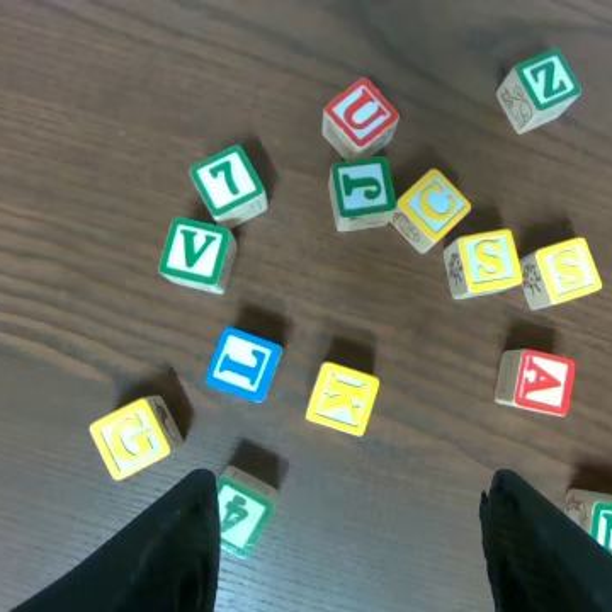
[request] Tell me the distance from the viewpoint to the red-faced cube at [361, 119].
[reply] Around 29.1 cm.
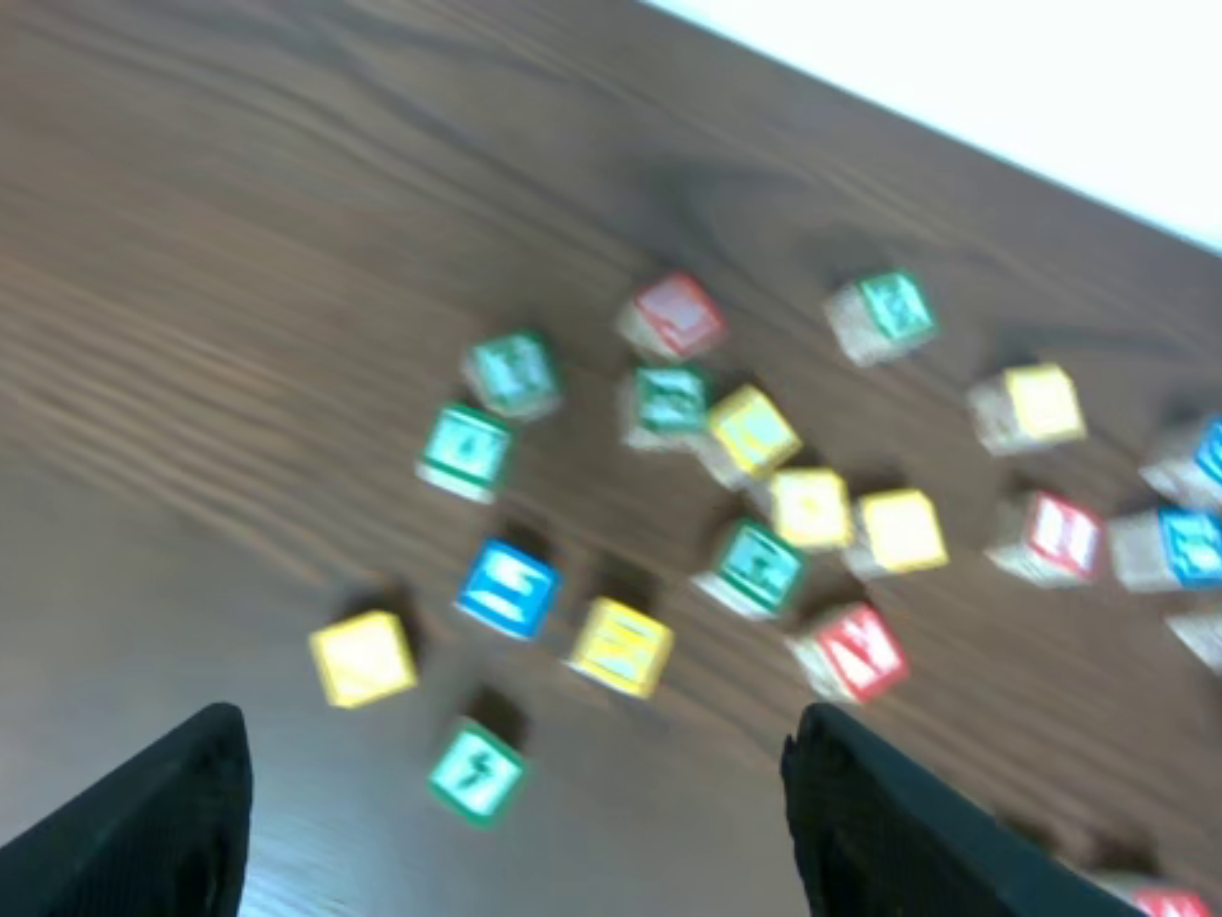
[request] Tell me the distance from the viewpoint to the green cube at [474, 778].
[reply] Around 31.9 cm.
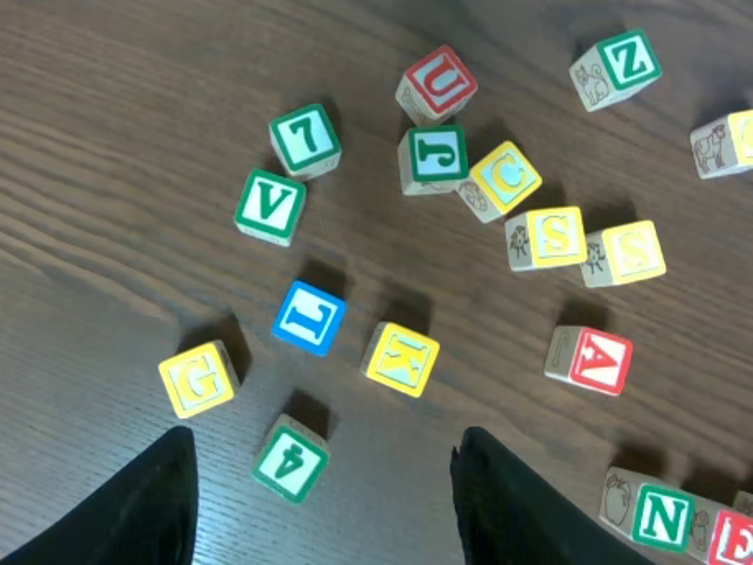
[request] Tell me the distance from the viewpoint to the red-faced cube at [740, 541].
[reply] Around 27.1 cm.
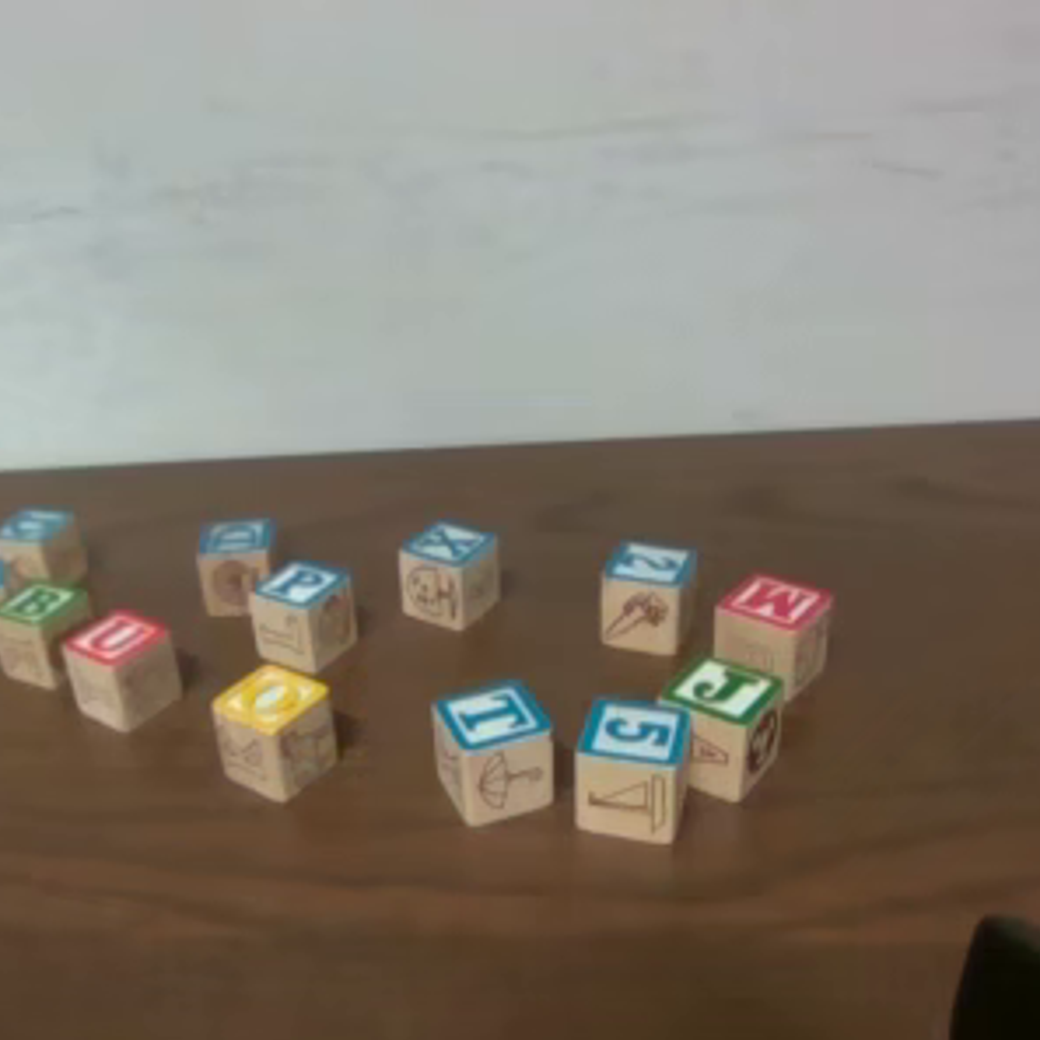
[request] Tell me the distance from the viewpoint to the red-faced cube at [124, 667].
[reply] Around 41.1 cm.
